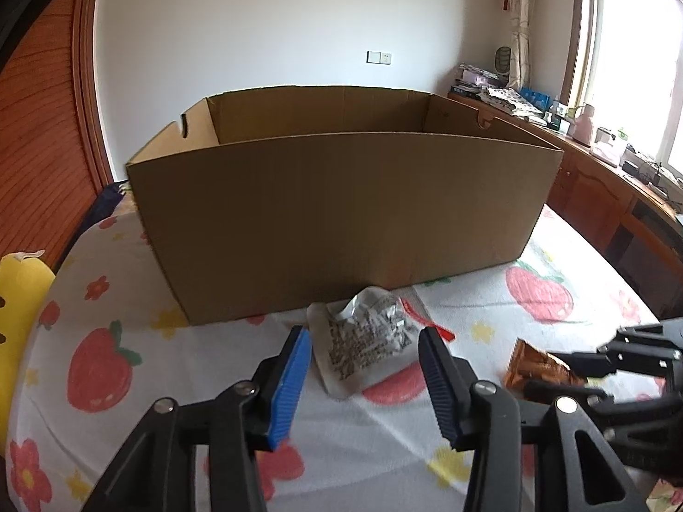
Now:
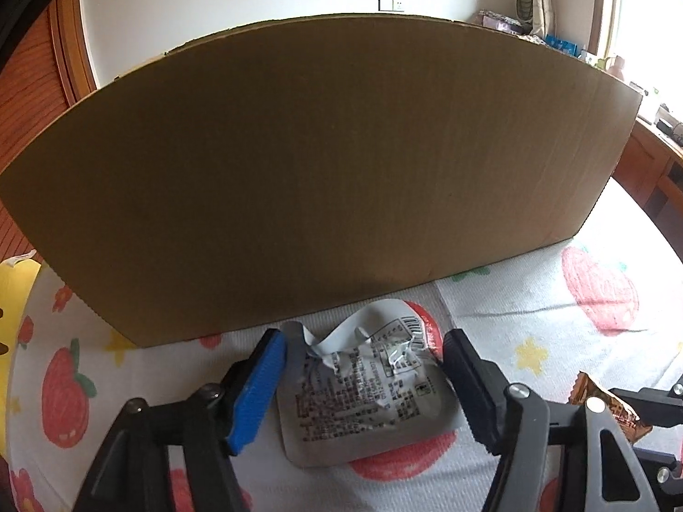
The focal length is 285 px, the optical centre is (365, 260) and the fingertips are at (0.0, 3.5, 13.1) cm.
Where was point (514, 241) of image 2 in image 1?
[468, 261]
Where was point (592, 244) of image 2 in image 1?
[532, 265]
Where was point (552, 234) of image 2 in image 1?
[498, 257]
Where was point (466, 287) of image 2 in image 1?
[434, 290]
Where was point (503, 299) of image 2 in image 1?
[461, 297]
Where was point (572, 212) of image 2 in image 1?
[513, 243]
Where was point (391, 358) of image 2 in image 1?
[388, 314]
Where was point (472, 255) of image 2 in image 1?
[438, 269]
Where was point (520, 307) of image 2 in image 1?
[473, 302]
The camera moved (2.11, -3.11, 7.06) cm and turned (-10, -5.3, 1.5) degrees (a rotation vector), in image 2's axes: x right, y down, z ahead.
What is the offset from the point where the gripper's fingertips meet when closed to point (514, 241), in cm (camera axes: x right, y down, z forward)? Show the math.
Same point in image 1: (468, 261)
Lens distortion: large, but it mostly cancels out here
Corrected for the turn = (468, 261) rotated by (10, 5.3, -1.5) degrees = (500, 207)
Parallax in y = 207 - 241 = -34 px
Pixels from centre = 207 - 260 = -53 px
Depth = (focal length * move down - pixels from centre * move ahead) / parallax = (285 * (-3.11) - (-53) * 7.06) / (-34) = (-886.35 - (-374.18)) / (-34) = -512.17 / (-34) = 15.1 cm
Right of the camera: about 8.7 cm
Down from the camera: about -1.1 cm
From the fingertips = (right, down, depth) - fingertips = (8.7, -1.1, 15.1) - (0.0, 3.5, 13.1) = (8.7, -4.6, 2.0) cm
Would the fingertips close on that exact spot? no
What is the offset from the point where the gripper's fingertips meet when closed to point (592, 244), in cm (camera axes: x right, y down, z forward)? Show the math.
Same point in image 1: (532, 265)
Lens distortion: too large to triangulate
Depth by eye: about 16.9 cm
Right of the camera: about 17.5 cm
Down from the camera: about -1.2 cm
From the fingertips = (right, down, depth) - fingertips = (17.5, -1.2, 16.9) - (0.0, 3.5, 13.1) = (17.5, -4.7, 3.8) cm
Would the fingertips close on that exact spot? no
